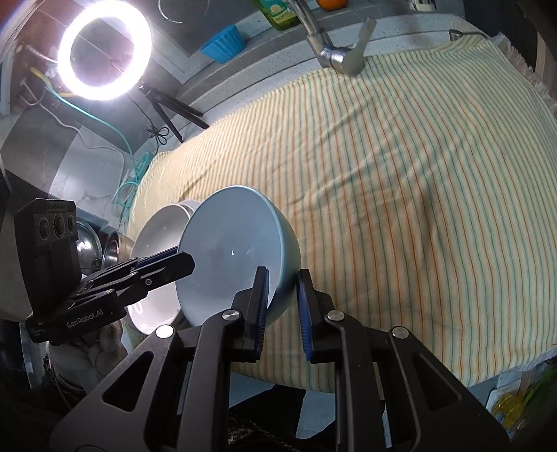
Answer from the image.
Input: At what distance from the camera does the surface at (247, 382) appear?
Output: ~71.1 cm.
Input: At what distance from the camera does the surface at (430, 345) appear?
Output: ~11.8 cm.
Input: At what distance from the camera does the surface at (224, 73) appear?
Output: ~43.1 cm.
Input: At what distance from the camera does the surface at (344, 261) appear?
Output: ~18.2 cm.
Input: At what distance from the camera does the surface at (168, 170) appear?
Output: ~43.2 cm.
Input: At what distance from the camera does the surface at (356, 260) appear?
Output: ~17.7 cm.
